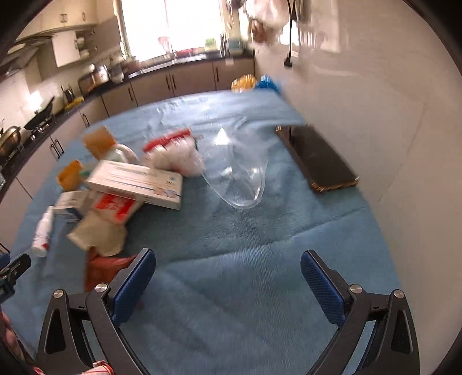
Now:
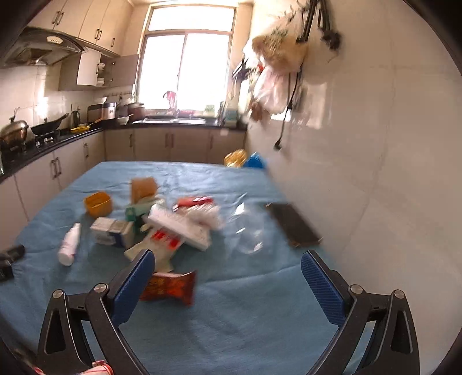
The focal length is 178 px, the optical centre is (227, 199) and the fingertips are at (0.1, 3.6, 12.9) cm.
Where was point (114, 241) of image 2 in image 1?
[76, 217]
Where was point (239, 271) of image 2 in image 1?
[224, 242]
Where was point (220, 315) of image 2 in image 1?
[187, 321]
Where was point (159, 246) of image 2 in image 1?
[103, 218]
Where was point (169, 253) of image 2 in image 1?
[117, 225]
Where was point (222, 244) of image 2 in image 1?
[203, 195]
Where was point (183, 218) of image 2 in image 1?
[143, 168]
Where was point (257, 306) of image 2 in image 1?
[247, 307]
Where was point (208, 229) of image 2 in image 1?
[180, 176]
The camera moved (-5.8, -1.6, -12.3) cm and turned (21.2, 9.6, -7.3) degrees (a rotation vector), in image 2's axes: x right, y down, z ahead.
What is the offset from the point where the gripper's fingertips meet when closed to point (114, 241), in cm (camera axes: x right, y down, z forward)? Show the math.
Same point in image 1: (76, 217)
Lens distortion: too large to triangulate
Estimated depth ≈ 25.5 cm
Right of the camera ≈ -19.5 cm
Down from the camera ≈ 7.2 cm
From the fingertips = (right, down, depth) - fingertips = (-19.5, 7.2, 25.5) - (0.1, 3.6, 12.9) = (-19.6, 3.6, 12.6) cm
Would the fingertips close on that exact spot? no
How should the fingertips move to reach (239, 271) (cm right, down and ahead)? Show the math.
Same point in image 1: (224, 242)
Lens distortion: small
Without the rotation = (224, 242) rotated by (-21.2, -9.6, 7.3) degrees = (179, 321)
Parallax in x = 179 - 239 = -60 px
Pixels from centre = 179 - 227 = -48 px
Depth = (focal length * move right - pixels from centre * move ahead) / parallax = (178 * (-5.8) - (-48) * (-12.3)) / (-60) = (-1032.4 - 590.4) / (-60) = -1622.8 / (-60) = 27.0 cm
Right of the camera ≈ 1.9 cm
Down from the camera ≈ 11.7 cm
From the fingertips = (right, down, depth) - fingertips = (1.9, 11.7, 27.0) - (0.1, 3.6, 12.9) = (1.8, 8.1, 14.1) cm
Would the fingertips close on that exact spot? no
